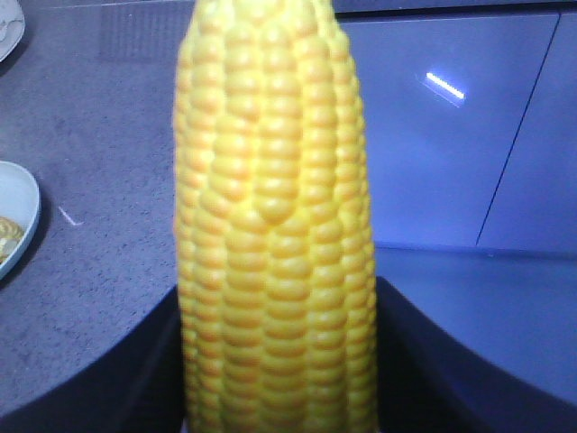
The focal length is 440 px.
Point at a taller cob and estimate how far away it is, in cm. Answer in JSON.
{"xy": [273, 227], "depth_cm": 8.7}
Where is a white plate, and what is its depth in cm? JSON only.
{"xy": [19, 187], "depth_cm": 49.1}
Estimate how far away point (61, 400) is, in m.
0.07
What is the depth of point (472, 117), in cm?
86.5
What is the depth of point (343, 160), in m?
0.09
